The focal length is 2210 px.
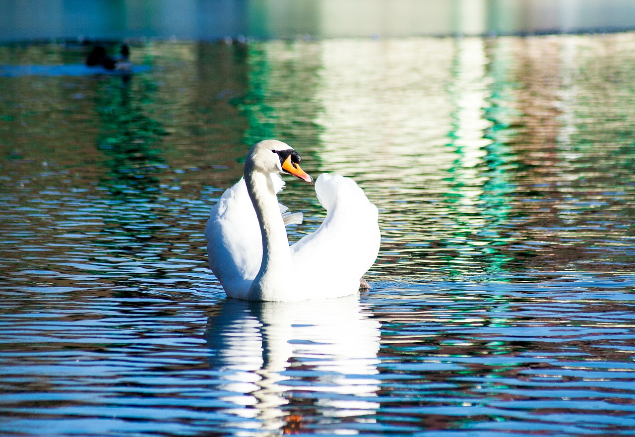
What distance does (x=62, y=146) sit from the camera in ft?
134

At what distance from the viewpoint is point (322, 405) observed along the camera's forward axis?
1323 cm

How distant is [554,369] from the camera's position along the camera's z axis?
14680 millimetres

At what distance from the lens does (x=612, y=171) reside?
33.7m

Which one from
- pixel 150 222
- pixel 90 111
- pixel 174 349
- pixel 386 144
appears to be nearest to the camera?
pixel 174 349

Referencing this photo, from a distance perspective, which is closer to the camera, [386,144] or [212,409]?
[212,409]

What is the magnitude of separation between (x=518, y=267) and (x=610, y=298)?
2765mm

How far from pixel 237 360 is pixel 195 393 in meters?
1.72

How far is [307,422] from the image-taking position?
41.3 ft

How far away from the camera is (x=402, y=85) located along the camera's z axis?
6656 cm

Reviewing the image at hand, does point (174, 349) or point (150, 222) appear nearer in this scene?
point (174, 349)

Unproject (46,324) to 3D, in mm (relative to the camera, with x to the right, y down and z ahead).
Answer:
(-2135, 832, 17437)

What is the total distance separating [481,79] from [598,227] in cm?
4502

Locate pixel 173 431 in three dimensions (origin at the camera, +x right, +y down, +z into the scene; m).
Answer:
(-0.80, 1.18, 12.33)

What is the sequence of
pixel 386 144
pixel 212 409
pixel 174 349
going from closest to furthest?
pixel 212 409, pixel 174 349, pixel 386 144

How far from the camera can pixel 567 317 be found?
17.6m

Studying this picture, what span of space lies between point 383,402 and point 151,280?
774 centimetres

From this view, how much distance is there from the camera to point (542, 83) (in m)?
67.1

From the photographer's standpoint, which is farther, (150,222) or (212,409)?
(150,222)

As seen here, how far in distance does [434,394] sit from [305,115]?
37743 millimetres

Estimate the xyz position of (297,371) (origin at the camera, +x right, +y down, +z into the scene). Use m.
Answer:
(-0.13, 1.02, 14.78)

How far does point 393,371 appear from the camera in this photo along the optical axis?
579 inches

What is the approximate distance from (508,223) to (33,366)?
469 inches
